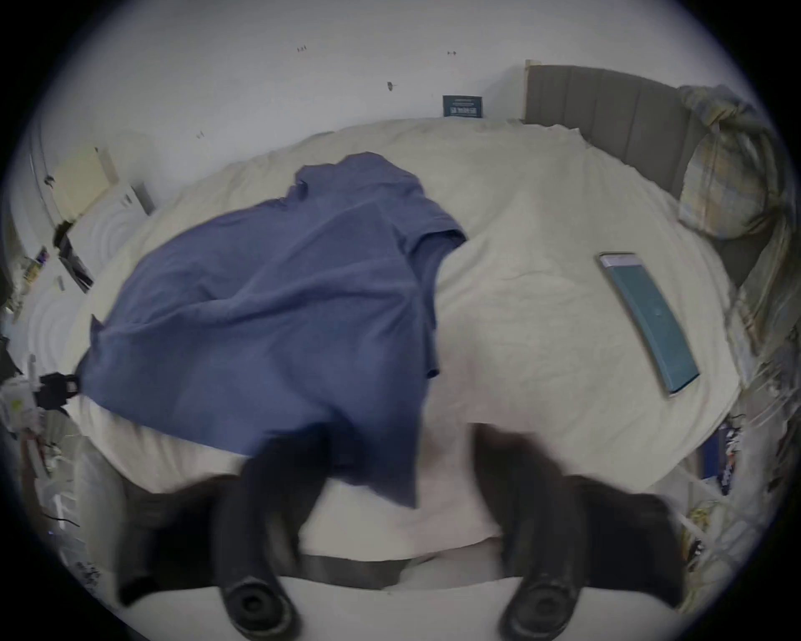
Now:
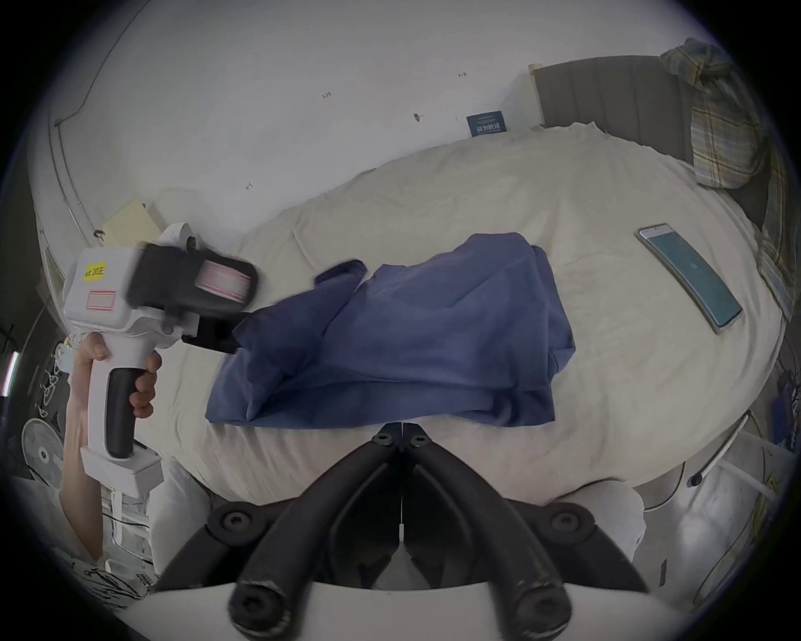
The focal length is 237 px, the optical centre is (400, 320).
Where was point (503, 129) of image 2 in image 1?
[479, 115]
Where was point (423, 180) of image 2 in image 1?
[370, 151]
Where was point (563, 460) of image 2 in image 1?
[443, 528]
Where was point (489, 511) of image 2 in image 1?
on the gripper
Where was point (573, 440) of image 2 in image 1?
[457, 511]
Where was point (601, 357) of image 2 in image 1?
[516, 417]
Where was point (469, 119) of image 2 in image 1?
[446, 98]
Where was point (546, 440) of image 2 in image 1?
[422, 506]
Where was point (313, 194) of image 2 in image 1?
[264, 150]
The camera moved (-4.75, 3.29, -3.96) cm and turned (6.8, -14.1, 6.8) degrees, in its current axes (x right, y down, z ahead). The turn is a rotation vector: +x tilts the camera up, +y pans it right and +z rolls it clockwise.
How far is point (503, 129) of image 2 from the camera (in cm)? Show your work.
In image 1: (479, 115)
Lens distortion: too large to triangulate
Depth ≈ 81.4 cm
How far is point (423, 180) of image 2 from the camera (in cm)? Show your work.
In image 1: (370, 151)
Lens distortion: too large to triangulate
Depth ≈ 50.5 cm
